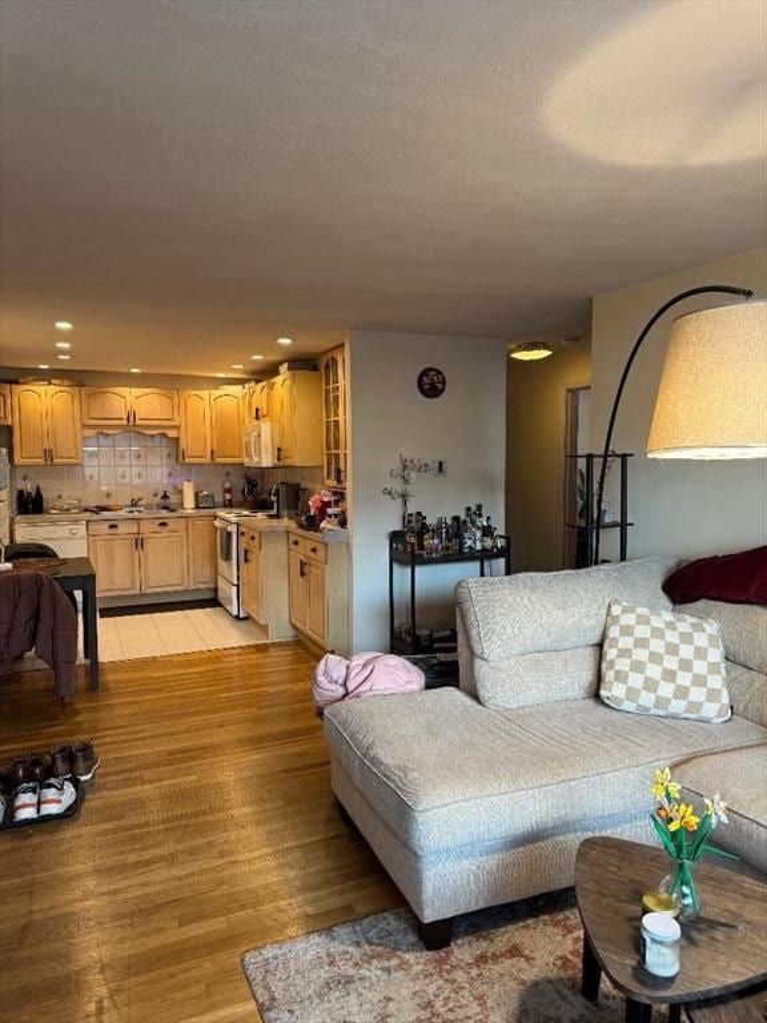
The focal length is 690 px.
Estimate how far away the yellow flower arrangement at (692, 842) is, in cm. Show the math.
Endpoints: (666, 768), (691, 918)
True span ≈ 33.8 cm
Span in pixels = √((691 - 666)² + (918 - 768)²) = 152 px
Distance from the camera = focal length · true span / span in pixels = 690 · 33.8 / 152 = 153.4 cm
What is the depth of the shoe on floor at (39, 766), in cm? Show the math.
Endpoints: (40, 753), (40, 784)
True span ≈ 13.7 cm
Span in pixels = 784 - 753 = 31 px
Distance from the camera = focal length · true span / span in pixels = 690 · 13.7 / 31 = 304.9 cm
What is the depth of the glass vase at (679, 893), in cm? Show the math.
Endpoints: (674, 861), (683, 920)
True span ≈ 13.2 cm
Span in pixels = √((683 - 674)² + (920 - 861)²) = 60 px
Distance from the camera = focal length · true span / span in pixels = 690 · 13.2 / 60 = 151.8 cm
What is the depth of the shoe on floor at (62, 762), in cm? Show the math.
Endpoints: (60, 745), (65, 776)
True span ≈ 13.8 cm
Span in pixels = √((65 - 60)² + (776 - 745)²) = 31 px
Distance from the camera = focal length · true span / span in pixels = 690 · 13.8 / 31 = 307.2 cm
